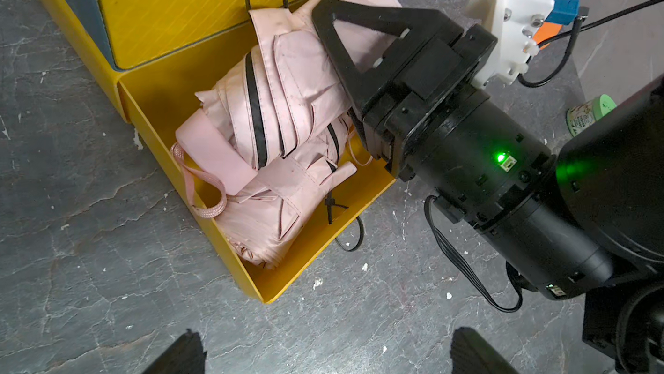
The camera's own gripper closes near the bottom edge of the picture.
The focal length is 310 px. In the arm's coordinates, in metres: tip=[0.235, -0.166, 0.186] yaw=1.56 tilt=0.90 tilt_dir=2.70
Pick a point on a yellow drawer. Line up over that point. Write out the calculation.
Yellow drawer: at (269, 290)
Going straight down, the gripper lands at: (224, 312)
Gap right in the image ~ 0.016 m
Gap up in the image ~ 0.015 m
Image right, in the arm's axes = (cos(yaw), sin(yaw)) = (cos(1.56), sin(1.56)) = (0.011, 1.000)
Image up, in the arm's axes = (-sin(yaw), cos(yaw)) = (-1.000, 0.011)
Move = gap right * image right + gap up * image up = 0.016 * (0.011, 1.000) + 0.015 * (-1.000, 0.011) = (-0.015, 0.016) m
Target = tip + move = (0.235, -0.166) + (-0.015, 0.016) = (0.220, -0.150) m
Distance to move = sqrt((-0.015)**2 + 0.016**2) = 0.022 m
Already lined up (within 0.02 m)? 0.022 >= 0.02, so no
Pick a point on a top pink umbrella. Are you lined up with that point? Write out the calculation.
Top pink umbrella: at (292, 74)
Going straight down, the gripper lands at: (224, 312)
Gap right in the image ~ 0.005 m
Gap up in the image ~ 0.125 m
Image right, in the arm's axes = (cos(yaw), sin(yaw)) = (cos(1.56), sin(1.56)) = (0.011, 1.000)
Image up, in the arm's axes = (-sin(yaw), cos(yaw)) = (-1.000, 0.011)
Move = gap right * image right + gap up * image up = 0.005 * (0.011, 1.000) + 0.125 * (-1.000, 0.011) = (-0.125, 0.006) m
Target = tip + move = (0.235, -0.166) + (-0.125, 0.006) = (0.110, -0.160) m
Distance to move = sqrt((-0.125)**2 + 0.006**2) = 0.125 m
Lined up (within 0.02 m)? 0.125 >= 0.02, so no
